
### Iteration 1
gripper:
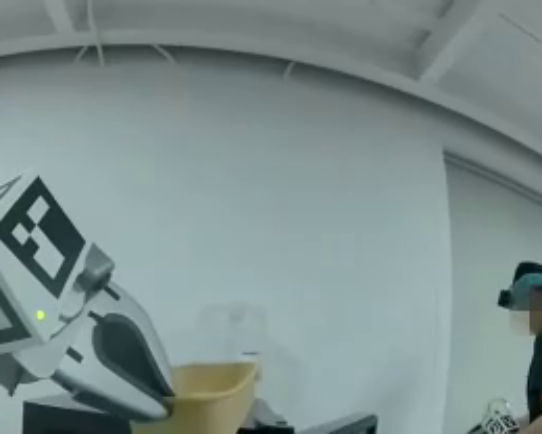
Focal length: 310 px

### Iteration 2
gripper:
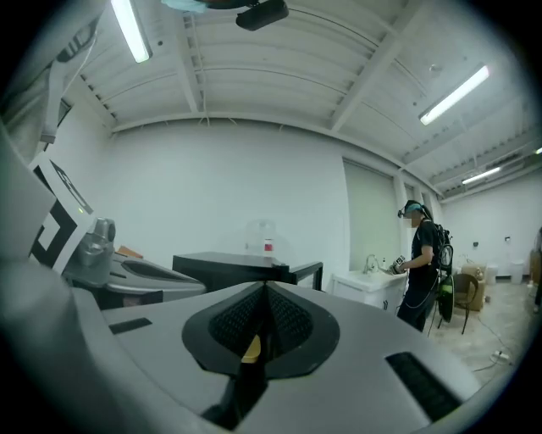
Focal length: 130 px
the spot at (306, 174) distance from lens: 4.8 ft
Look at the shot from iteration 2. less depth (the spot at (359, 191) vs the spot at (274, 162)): the spot at (274, 162)
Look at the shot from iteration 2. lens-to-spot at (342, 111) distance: 3.8 ft
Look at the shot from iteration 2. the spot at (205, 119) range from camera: 4.7 ft
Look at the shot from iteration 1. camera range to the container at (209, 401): 0.7 ft
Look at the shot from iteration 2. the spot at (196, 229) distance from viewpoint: 3.9 ft
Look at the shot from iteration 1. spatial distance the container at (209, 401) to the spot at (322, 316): 3.8 ft
